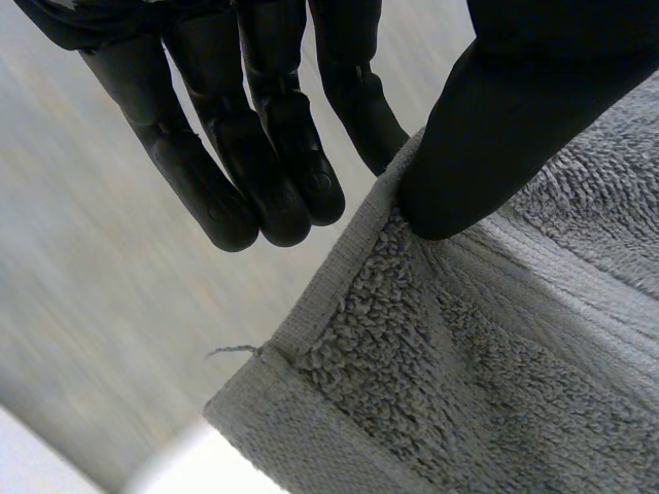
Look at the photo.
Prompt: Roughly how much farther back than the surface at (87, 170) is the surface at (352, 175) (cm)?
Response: The surface at (352, 175) is 12.3 centimetres farther back.

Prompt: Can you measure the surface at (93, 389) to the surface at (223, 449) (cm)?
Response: My estimate is 18.3 centimetres.

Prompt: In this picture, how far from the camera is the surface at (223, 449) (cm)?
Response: It's about 52.0 centimetres away.

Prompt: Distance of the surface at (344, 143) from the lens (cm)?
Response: 58.4 centimetres or so.

